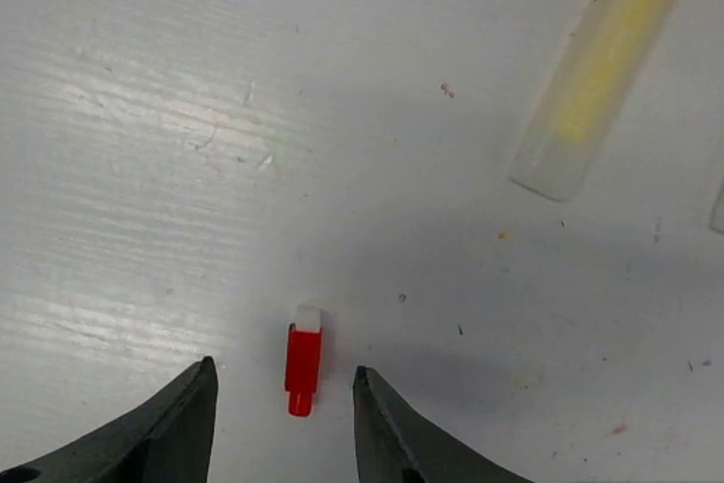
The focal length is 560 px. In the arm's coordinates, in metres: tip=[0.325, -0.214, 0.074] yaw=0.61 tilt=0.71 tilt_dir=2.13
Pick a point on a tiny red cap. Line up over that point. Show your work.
Tiny red cap: at (304, 343)
Going straight down, the gripper lands at: (286, 331)
Gap right in the image ≈ 0.007 m
Gap up in the image ≈ -0.005 m
Image right, in the arm's axes = (cos(yaw), sin(yaw)) = (cos(0.61), sin(0.61)) = (0.820, 0.573)
Image up, in the arm's axes = (-sin(yaw), cos(yaw)) = (-0.573, 0.820)
Move = gap right · image right + gap up · image up = 0.007 · (0.820, 0.573) + (-0.005) · (-0.573, 0.820) = (0.009, 0.000) m
Target = tip + move = (0.325, -0.214) + (0.009, 0.000) = (0.334, -0.214) m
Distance to move = √(0.009² + 0.000²) = 0.009 m
Lined up before the move (within 0.02 m)? 0.009 < 0.02, so yes
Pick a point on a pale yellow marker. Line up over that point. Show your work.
Pale yellow marker: at (621, 22)
Going straight down, the gripper lands at: (286, 331)
Gap right in the image ≈ 0.112 m
Gap up in the image ≈ 0.107 m
Image right, in the arm's axes = (cos(yaw), sin(yaw)) = (cos(0.61), sin(0.61)) = (0.820, 0.573)
Image up, in the arm's axes = (-sin(yaw), cos(yaw)) = (-0.573, 0.820)
Move = gap right · image right + gap up · image up = 0.112 · (0.820, 0.573) + 0.107 · (-0.573, 0.820) = (0.031, 0.152) m
Target = tip + move = (0.325, -0.214) + (0.031, 0.152) = (0.356, -0.062) m
Distance to move = √(0.031² + 0.152²) = 0.155 m
Lined up before the move (within 0.02 m)? 0.155 ≥ 0.02, so no
